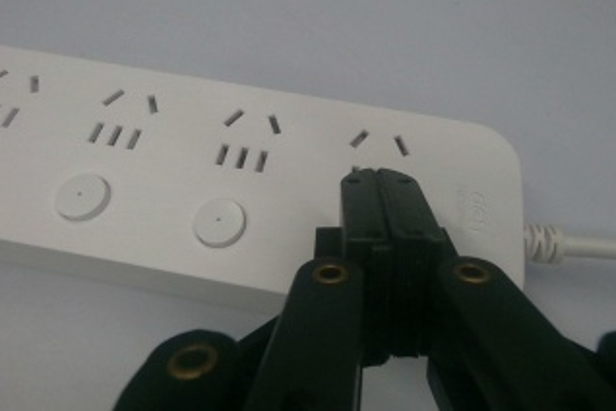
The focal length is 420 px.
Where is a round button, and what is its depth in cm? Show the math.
Pixel: (221, 216)
Edges: (194, 222), (245, 222)
Apparent size = 245 - 194 = 51 px
True size ~ 1.4 cm
Distance = focal length * true size / apparent size = 420 * 1.4 / 51 = 11.5 cm
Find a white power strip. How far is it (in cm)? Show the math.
Pixel: (126, 175)
Edges: (202, 300), (237, 85)
Apparent size = sqrt((237 - 202)**2 + (300 - 85)**2) = 218 px
True size ~ 7.1 cm
Distance = focal length * true size / apparent size = 420 * 7.1 / 218 = 13.7 cm
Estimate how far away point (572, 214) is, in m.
0.16
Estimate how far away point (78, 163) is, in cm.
12.9
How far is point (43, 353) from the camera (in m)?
0.13
